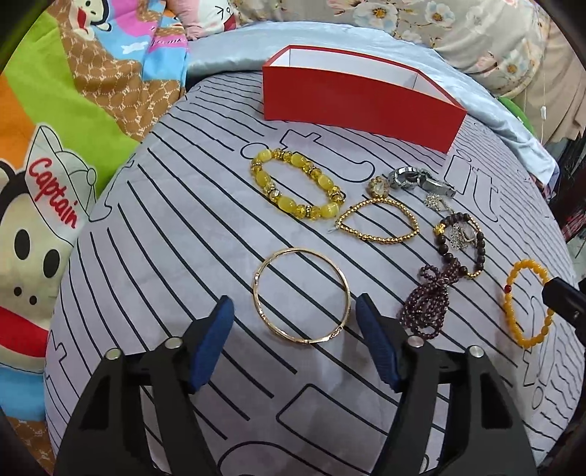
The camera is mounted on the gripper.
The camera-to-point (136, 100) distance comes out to 27 cm.
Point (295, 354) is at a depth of 11 cm.
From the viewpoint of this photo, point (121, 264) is 13 cm away.
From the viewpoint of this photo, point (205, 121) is 22 cm away.
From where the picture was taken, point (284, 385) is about 10 cm away.
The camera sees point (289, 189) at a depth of 17 cm.
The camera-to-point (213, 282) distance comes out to 13 cm.
